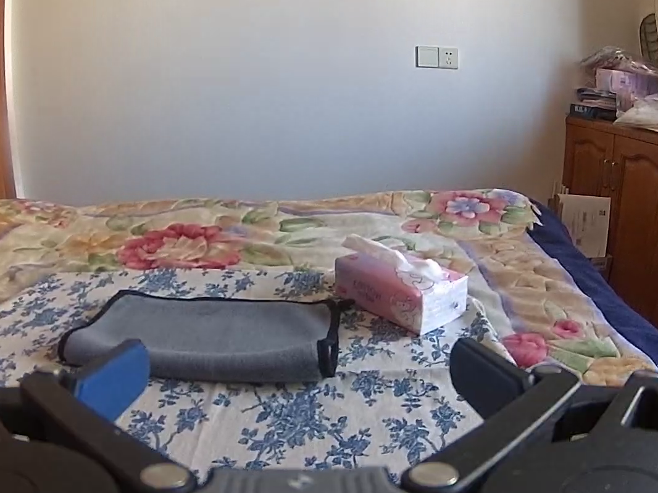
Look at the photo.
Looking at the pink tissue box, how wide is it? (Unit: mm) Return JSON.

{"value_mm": 84}

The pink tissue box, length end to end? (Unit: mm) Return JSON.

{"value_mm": 177}

